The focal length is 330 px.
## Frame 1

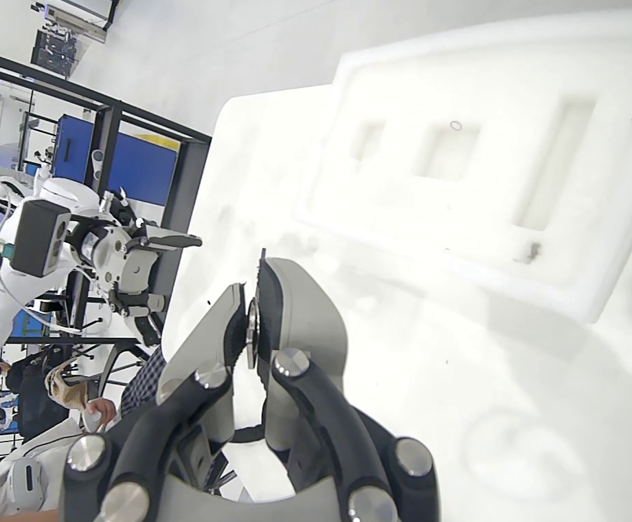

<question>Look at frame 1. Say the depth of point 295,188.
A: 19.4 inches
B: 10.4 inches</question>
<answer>A</answer>
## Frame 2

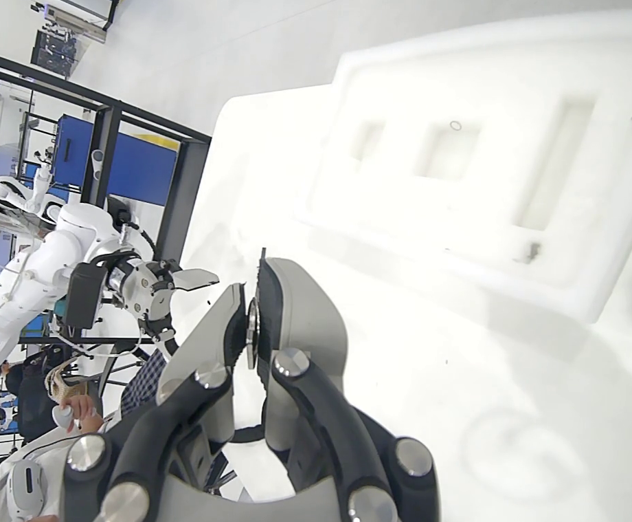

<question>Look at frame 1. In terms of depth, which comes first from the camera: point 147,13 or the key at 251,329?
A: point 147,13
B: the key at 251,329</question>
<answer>B</answer>
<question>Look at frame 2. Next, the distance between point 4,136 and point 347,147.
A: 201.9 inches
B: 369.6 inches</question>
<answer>A</answer>
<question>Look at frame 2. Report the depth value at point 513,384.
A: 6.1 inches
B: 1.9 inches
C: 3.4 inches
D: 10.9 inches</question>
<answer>D</answer>
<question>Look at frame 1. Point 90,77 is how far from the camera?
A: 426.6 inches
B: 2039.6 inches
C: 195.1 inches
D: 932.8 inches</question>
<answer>C</answer>
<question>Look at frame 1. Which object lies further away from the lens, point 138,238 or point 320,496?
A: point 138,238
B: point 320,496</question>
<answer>A</answer>
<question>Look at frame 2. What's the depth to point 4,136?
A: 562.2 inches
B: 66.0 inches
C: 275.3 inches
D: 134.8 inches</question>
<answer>D</answer>
